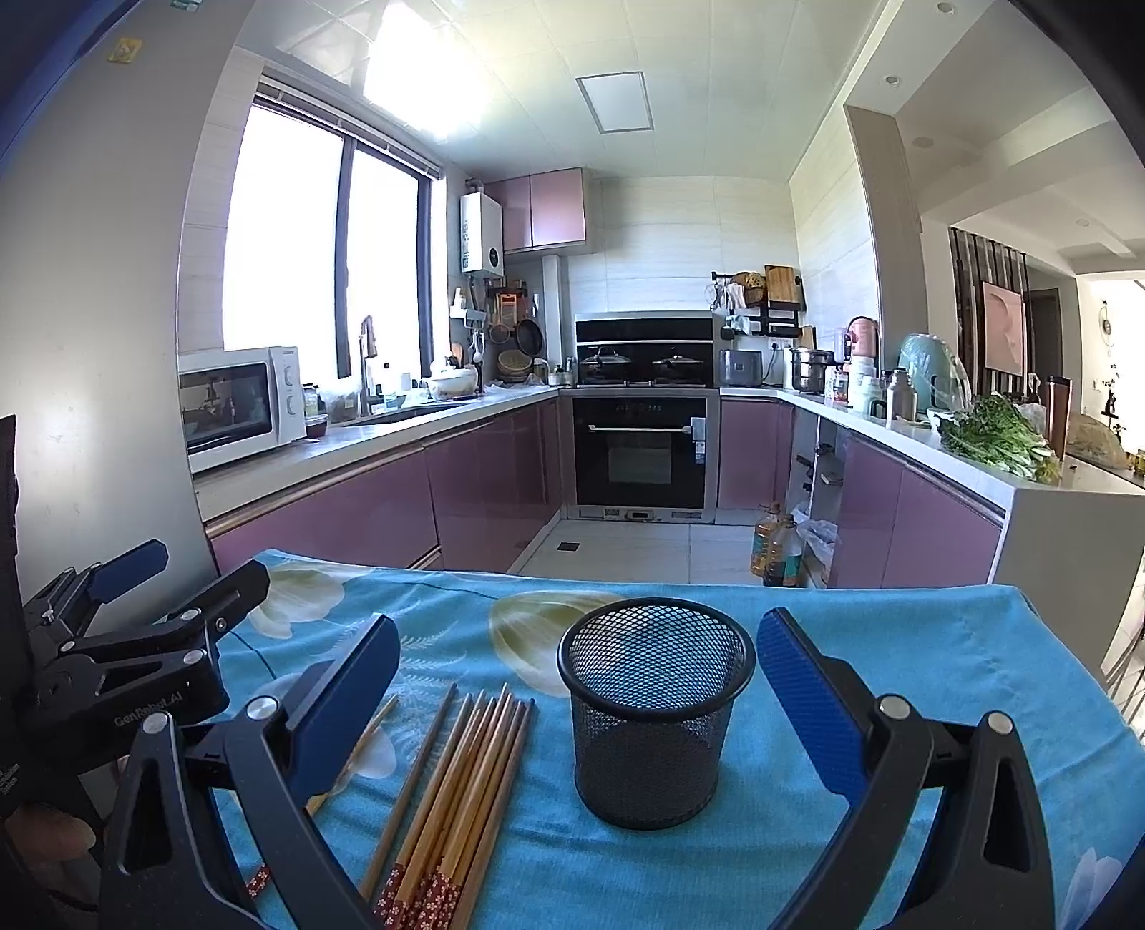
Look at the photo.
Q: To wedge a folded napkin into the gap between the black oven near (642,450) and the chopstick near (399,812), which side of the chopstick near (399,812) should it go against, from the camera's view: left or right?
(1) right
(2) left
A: 1
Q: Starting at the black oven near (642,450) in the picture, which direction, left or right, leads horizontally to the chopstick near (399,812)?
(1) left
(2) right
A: 1
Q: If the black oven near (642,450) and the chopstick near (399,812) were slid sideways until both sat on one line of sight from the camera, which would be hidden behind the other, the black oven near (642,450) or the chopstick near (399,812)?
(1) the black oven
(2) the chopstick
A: 1
